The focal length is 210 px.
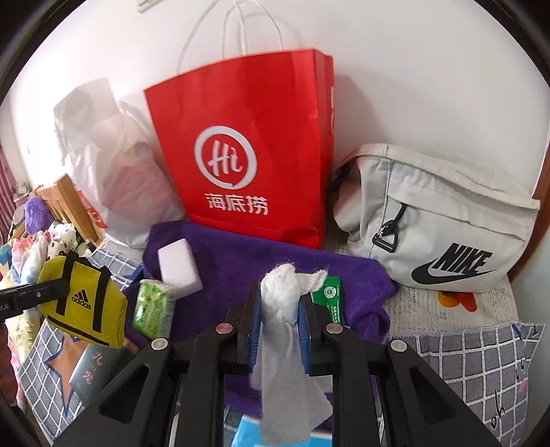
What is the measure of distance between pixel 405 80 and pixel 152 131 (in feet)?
1.56

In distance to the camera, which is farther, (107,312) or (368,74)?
(368,74)

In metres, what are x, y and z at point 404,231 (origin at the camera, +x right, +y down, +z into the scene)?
(0.148, -0.003, 0.220)

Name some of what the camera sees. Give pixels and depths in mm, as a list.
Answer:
- purple towel [240, 268]: 302 mm
- green tissue pack [153, 307]: 220 mm
- white sponge block [178, 266]: 272 mm
- grey Nike pouch [436, 220]: 193 mm
- red paper bag [247, 144]: 215 mm
- crumpled white tissue [281, 303]: 105 mm

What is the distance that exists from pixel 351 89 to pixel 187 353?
1.098 feet

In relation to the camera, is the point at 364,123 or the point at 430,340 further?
the point at 364,123

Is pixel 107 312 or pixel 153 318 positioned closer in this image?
pixel 107 312

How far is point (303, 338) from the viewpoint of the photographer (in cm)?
8.1

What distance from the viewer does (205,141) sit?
226 mm

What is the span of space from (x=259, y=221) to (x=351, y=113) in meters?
0.21

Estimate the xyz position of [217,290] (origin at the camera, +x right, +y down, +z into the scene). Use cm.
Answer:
(-8.7, 7.9, 28.1)

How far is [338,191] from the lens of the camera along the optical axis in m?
0.29

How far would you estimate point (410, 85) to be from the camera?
0.20 metres

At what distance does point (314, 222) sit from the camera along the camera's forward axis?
26.8 cm

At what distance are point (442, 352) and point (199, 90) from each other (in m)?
0.43

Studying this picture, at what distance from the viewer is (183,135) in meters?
0.23

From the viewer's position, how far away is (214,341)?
0.228 feet

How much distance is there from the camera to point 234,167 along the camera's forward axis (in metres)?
0.24
